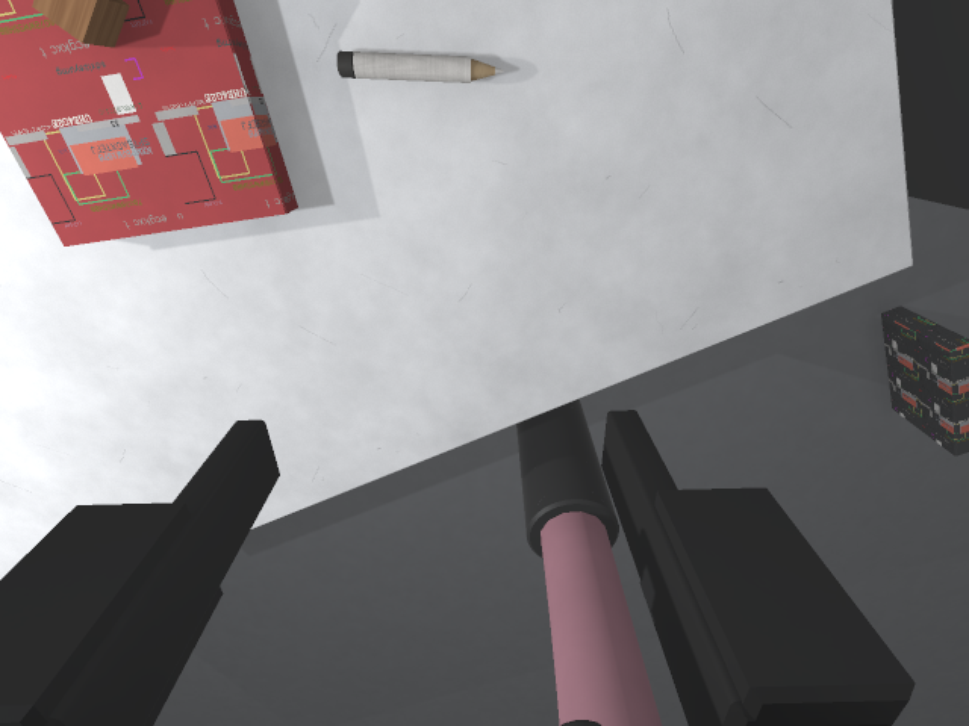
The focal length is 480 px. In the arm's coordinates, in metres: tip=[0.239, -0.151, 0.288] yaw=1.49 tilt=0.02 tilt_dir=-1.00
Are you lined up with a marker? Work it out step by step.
Marker: at (412, 67)
Spot straight below the gripper: (472, 202)
Error right in the picture: about -0.033 m
Error up in the picture: about 0.082 m
Picture right, in the arm's axes = (cos(yaw), sin(yaw)) = (cos(1.49), sin(1.49)) = (0.081, 0.997)
Picture up, in the arm's axes = (-sin(yaw), cos(yaw)) = (-0.997, 0.081)
Move = error right * picture right + error up * picture up = -0.033 * (0.081, 0.997) + 0.082 * (-0.997, 0.081) = (-0.084, -0.026) m
Target = tip + move = (0.239, -0.151) + (-0.084, -0.026) = (0.155, -0.177) m
Distance to move = sqrt((-0.084)^2 + (-0.026)^2) = 0.088 m
Lined up (within 0.02 m)? 0.088 >= 0.02, so no
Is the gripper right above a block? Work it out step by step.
Block: at (87, 18)
Spot straight below the gripper: (472, 202)
Error right in the picture: about -0.195 m
Error up in the picture: about 0.105 m
Picture right, in the arm's axes = (cos(yaw), sin(yaw)) = (cos(1.49), sin(1.49)) = (0.081, 0.997)
Picture up, in the arm's axes = (-sin(yaw), cos(yaw)) = (-0.997, 0.081)
Move = error right * picture right + error up * picture up = -0.195 * (0.081, 0.997) + 0.105 * (-0.997, 0.081) = (-0.120, -0.186) m
Target = tip + move = (0.239, -0.151) + (-0.120, -0.186) = (0.119, -0.337) m
Distance to move = sqrt((-0.120)^2 + (-0.186)^2) = 0.221 m
Lined up (within 0.02 m)? 0.221 >= 0.02, so no
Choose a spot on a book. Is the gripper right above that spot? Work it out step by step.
Book: at (140, 121)
Spot straight below the gripper: (472, 202)
Error right in the picture: about -0.201 m
Error up in the picture: about 0.056 m
Picture right, in the arm's axes = (cos(yaw), sin(yaw)) = (cos(1.49), sin(1.49)) = (0.081, 0.997)
Picture up, in the arm's axes = (-sin(yaw), cos(yaw)) = (-0.997, 0.081)
Move = error right * picture right + error up * picture up = -0.201 * (0.081, 0.997) + 0.056 * (-0.997, 0.081) = (-0.072, -0.196) m
Target = tip + move = (0.239, -0.151) + (-0.072, -0.196) = (0.167, -0.347) m
Distance to move = sqrt((-0.072)^2 + (-0.196)^2) = 0.209 m
Lined up (within 0.02 m)? 0.209 >= 0.02, so no
